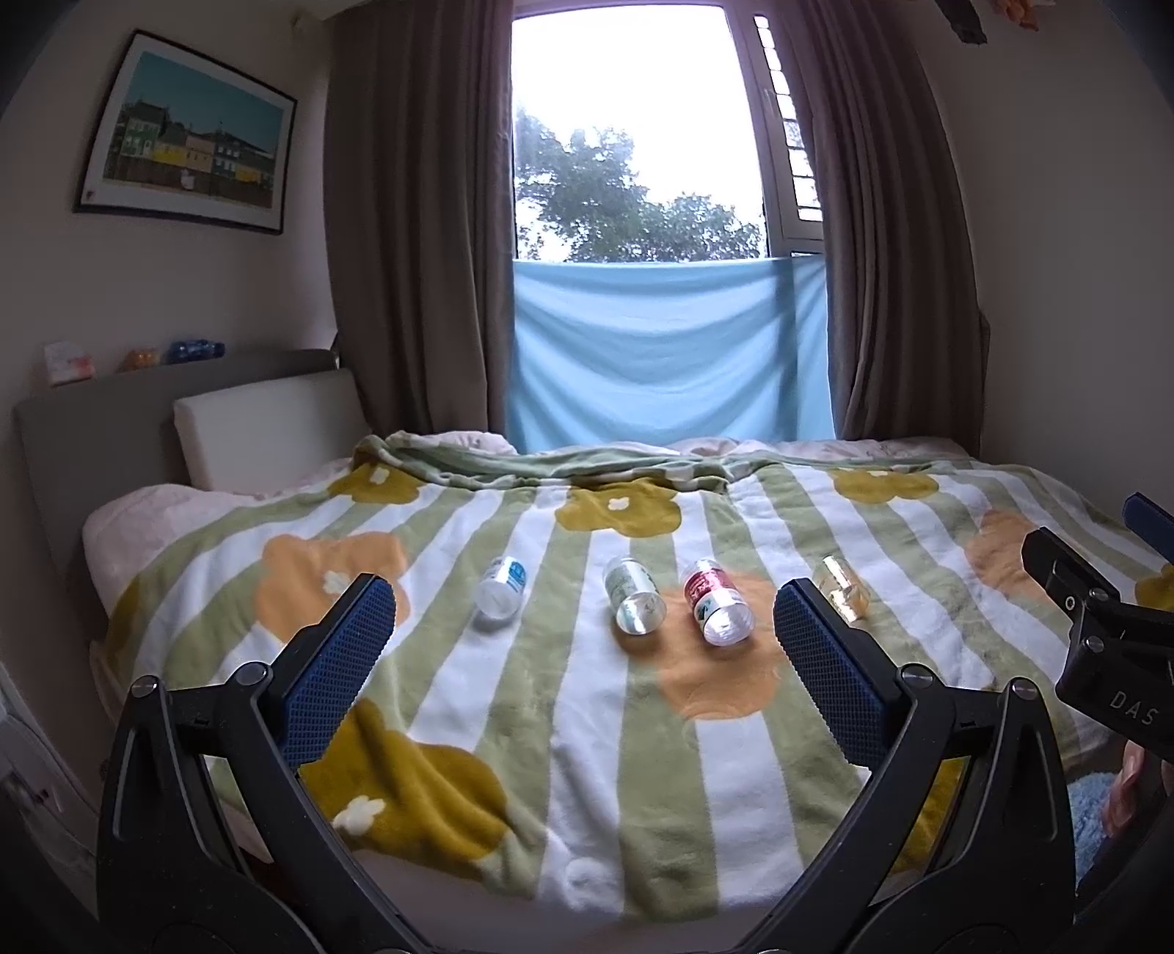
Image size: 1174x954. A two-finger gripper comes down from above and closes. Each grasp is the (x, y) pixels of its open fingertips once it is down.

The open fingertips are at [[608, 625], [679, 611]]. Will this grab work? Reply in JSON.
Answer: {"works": false, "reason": "slips"}

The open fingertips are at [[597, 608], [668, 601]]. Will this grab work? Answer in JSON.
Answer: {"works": true}

